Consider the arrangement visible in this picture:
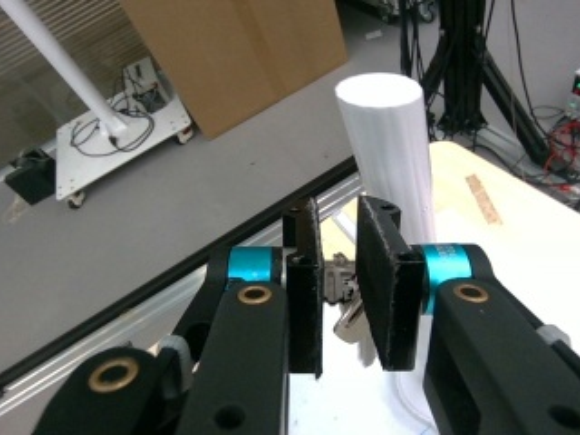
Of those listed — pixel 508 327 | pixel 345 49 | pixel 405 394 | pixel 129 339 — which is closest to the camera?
pixel 508 327

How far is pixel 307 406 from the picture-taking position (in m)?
0.308

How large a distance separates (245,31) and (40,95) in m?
1.127

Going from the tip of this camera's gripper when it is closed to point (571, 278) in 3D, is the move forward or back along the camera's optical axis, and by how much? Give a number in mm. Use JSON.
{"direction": "forward", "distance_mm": 203}

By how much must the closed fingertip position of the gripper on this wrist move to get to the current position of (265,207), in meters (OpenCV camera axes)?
(-0.092, -0.040, 1.218)

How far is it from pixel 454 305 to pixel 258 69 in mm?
1657

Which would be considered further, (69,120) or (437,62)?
(69,120)

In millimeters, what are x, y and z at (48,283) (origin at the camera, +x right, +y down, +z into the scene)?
(-891, 244, 1460)

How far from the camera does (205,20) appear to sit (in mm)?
1388

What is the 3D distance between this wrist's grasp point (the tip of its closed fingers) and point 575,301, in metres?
0.272

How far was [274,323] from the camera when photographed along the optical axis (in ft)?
0.204

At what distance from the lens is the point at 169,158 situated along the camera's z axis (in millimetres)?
1698

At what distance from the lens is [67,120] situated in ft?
6.692

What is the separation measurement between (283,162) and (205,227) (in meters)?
0.365

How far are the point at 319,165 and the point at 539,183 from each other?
0.667 m

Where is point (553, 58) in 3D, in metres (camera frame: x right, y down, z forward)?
(0.966, -0.581, 1.413)

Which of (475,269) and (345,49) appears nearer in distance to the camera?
(475,269)

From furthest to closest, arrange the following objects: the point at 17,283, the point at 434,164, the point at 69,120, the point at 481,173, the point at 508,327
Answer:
the point at 69,120
the point at 17,283
the point at 434,164
the point at 481,173
the point at 508,327

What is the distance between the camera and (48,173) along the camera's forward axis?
1782 mm

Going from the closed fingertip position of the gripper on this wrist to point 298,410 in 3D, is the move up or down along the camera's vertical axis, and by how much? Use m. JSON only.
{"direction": "down", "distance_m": 0.145}

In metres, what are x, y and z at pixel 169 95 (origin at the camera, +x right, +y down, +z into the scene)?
(-0.572, -0.582, 1.880)

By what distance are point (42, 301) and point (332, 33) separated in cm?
153.4

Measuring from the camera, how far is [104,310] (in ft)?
4.124

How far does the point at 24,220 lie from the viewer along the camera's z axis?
177.7 cm

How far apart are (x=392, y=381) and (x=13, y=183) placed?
1.938 m

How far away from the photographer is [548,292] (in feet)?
0.974

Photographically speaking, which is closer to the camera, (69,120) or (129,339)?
(129,339)
